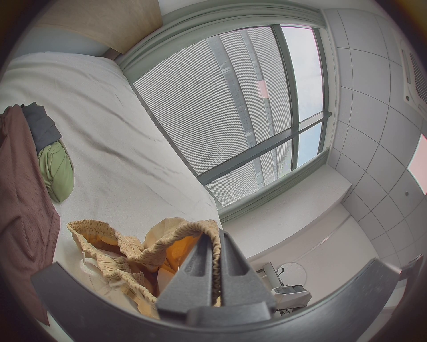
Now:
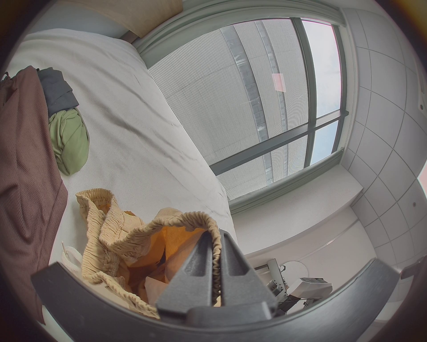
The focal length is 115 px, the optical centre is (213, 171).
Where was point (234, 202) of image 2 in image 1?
[225, 209]
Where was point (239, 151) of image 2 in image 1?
[227, 159]
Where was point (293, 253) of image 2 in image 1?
[289, 255]
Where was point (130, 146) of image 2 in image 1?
[111, 169]
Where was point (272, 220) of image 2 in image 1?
[265, 224]
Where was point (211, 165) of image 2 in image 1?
[200, 174]
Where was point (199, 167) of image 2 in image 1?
[186, 179]
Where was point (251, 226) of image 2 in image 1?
[244, 231]
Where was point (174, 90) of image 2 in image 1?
[158, 103]
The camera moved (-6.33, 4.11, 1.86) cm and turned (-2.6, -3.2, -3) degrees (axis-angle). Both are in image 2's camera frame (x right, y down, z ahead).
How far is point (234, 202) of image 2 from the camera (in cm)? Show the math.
Same point in image 1: (225, 209)
Lens distortion: small
With the camera's turn undone = (225, 209) rotated by (2.6, 3.2, 3) degrees = (229, 204)
Parallax in x = 229 - 234 = -5 px, too small to triangulate
Estimated depth ≈ 189.1 cm
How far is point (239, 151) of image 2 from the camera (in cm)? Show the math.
Same point in image 1: (227, 159)
Lens distortion: small
With the camera's turn undone = (227, 159) rotated by (2.6, 3.2, 3) degrees = (234, 155)
Parallax in x = 234 - 239 = -5 px, too small to triangulate
Estimated depth ≈ 152.1 cm
